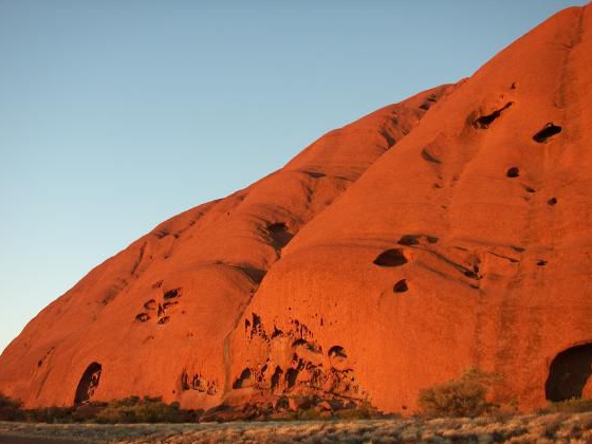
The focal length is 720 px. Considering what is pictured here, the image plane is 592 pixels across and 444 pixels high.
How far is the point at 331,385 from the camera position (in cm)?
3231

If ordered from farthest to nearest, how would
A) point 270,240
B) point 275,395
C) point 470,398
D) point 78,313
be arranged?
point 78,313, point 270,240, point 275,395, point 470,398

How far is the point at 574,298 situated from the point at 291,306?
13277mm

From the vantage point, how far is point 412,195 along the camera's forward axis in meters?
37.0

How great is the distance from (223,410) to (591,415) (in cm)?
2093

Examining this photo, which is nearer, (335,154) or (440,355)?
(440,355)

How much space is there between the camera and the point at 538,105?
38187 mm

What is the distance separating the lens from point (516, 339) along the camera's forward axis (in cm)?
2708

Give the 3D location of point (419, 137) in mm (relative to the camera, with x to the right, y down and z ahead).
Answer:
(7328, -5001, 42594)

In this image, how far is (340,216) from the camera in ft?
127

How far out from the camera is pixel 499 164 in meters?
36.2

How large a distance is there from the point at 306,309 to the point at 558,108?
56.3 ft

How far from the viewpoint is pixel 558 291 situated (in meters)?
27.7

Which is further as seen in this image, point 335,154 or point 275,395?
point 335,154

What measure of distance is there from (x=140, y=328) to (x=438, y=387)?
82.9ft

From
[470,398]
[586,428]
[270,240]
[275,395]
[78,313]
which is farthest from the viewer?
[78,313]

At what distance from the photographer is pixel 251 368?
3603cm

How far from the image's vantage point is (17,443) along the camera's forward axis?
20.9 meters

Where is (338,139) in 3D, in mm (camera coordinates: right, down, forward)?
(3520, -6822, 58844)

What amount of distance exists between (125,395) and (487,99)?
2734 cm

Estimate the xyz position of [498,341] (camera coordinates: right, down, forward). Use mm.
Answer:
(7733, 4583, 27344)

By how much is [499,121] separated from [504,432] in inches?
1038

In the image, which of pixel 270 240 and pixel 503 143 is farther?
pixel 270 240
